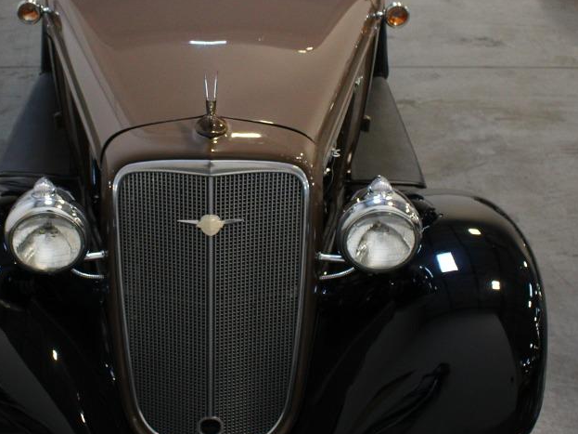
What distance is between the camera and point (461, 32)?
7.35 meters

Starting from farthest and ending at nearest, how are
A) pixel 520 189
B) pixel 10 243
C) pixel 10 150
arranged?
pixel 520 189
pixel 10 150
pixel 10 243

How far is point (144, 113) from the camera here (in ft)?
9.10

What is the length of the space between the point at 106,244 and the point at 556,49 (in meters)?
5.11

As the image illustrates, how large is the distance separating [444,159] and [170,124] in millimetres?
2863

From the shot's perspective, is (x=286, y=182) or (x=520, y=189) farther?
(x=520, y=189)

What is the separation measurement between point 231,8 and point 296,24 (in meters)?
0.23

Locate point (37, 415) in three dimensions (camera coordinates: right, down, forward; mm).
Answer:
(-639, 504, 2538)

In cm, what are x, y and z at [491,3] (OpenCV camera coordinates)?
(161, -170, 807)

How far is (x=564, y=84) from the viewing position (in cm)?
641

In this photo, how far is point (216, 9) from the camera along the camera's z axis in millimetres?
3401

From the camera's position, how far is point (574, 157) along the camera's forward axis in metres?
5.41

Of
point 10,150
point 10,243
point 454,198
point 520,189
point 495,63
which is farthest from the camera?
point 495,63

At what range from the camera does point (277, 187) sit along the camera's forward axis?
2574 mm

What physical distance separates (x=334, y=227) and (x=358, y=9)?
1.08 m

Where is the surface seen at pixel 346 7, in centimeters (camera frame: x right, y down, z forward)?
(21, -77, 367)

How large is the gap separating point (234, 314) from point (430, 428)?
1.89 ft

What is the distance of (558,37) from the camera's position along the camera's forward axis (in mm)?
7297

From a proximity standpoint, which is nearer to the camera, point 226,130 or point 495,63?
point 226,130

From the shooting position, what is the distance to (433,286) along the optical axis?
8.95 ft

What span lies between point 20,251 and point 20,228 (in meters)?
0.07

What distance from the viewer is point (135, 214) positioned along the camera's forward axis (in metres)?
2.57

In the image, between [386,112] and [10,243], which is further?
[386,112]
